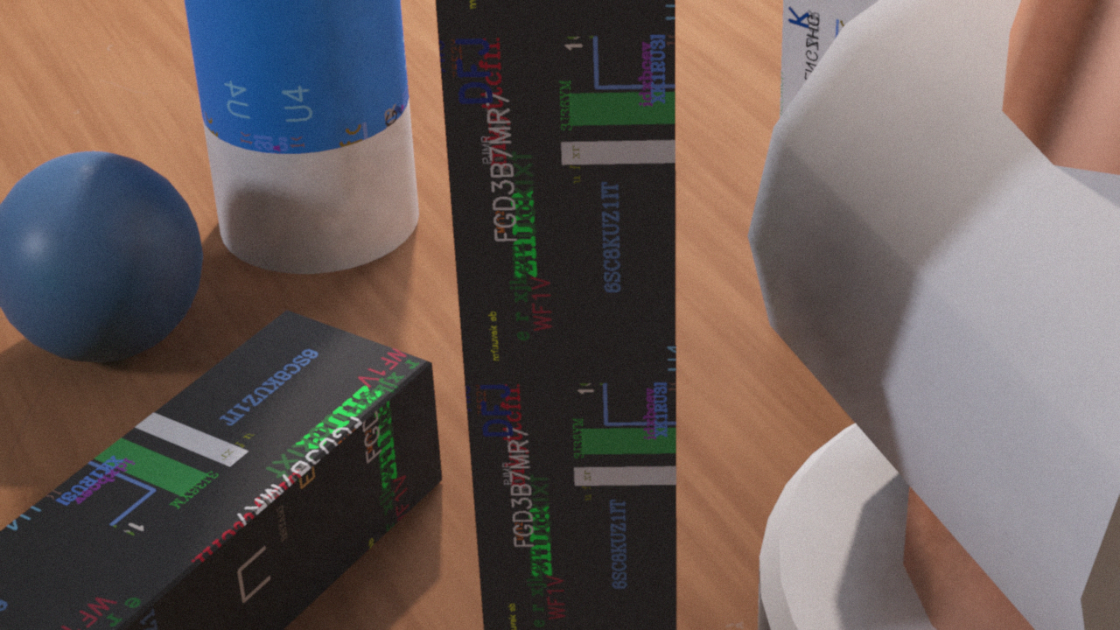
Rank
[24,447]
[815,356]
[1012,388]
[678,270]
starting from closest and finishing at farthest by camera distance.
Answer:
[1012,388] → [815,356] → [24,447] → [678,270]

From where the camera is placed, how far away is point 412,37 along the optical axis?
0.702m

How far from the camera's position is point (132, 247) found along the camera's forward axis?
512 mm

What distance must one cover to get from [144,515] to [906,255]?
0.585ft

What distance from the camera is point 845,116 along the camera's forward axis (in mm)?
379

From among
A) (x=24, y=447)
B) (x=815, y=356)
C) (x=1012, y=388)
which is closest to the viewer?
(x=1012, y=388)

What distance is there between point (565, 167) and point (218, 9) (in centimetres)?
23.2

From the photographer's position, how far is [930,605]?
397 millimetres

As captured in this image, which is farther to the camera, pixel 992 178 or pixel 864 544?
pixel 864 544

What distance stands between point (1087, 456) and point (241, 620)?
0.203 m

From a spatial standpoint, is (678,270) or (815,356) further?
(678,270)

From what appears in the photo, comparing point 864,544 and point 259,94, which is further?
point 259,94

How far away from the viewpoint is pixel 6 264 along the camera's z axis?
514mm

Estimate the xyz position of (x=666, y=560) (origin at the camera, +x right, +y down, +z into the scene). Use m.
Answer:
(0.020, 0.047, 0.379)

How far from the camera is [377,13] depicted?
21.48 inches

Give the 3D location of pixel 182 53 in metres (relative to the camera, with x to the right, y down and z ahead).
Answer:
(-0.132, -0.092, 0.698)

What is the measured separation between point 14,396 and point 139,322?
0.143 ft

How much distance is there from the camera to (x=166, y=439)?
453 mm

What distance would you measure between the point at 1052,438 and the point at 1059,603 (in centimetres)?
2.8

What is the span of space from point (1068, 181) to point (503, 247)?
9.6 cm

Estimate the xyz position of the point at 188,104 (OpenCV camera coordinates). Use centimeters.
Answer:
(-12.4, -7.1, 66.6)

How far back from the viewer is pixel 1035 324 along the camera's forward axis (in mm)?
326

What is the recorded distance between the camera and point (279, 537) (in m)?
0.441
